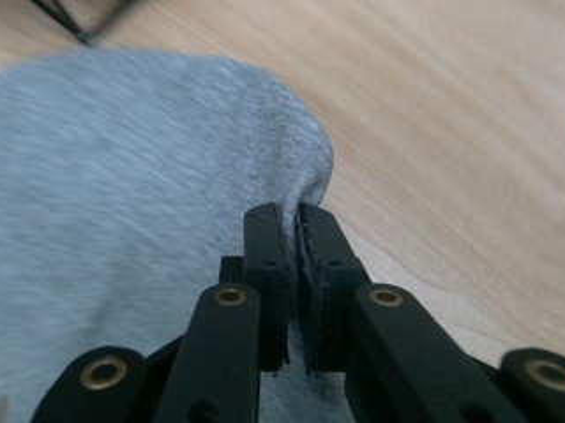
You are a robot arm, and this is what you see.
What depth does the camera see the grey fabric at [101, 175] at (cm)?
=> 13.8 cm
Along the viewing direction, how far away is point [193, 245] (cm)?
=> 13.0 cm
